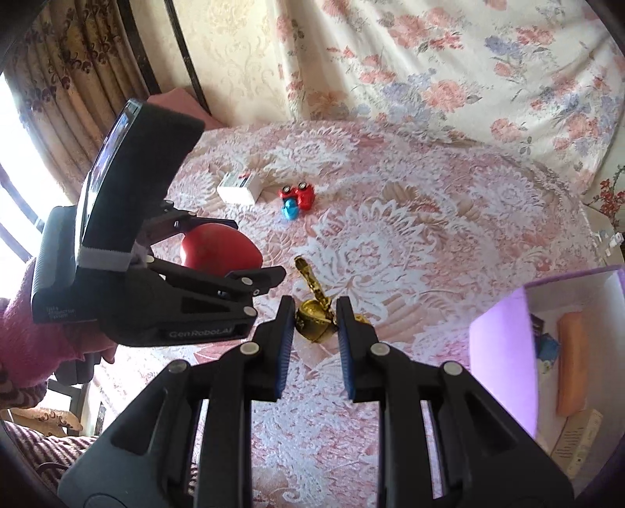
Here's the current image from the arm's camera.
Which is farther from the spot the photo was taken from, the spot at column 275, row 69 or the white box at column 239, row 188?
the spot at column 275, row 69
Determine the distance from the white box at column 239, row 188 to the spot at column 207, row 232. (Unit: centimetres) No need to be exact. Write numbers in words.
twenty-three centimetres
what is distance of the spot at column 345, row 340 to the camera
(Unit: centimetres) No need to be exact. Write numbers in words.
nine centimetres
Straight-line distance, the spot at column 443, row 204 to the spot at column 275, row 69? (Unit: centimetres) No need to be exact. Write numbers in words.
seventy-five centimetres
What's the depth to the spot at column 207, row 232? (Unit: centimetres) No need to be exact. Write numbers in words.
sixteen centimetres
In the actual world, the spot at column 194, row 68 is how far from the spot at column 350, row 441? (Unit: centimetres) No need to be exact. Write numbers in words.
one hundred twenty-three centimetres
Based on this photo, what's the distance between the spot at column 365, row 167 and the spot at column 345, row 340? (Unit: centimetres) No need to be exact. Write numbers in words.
thirty-seven centimetres
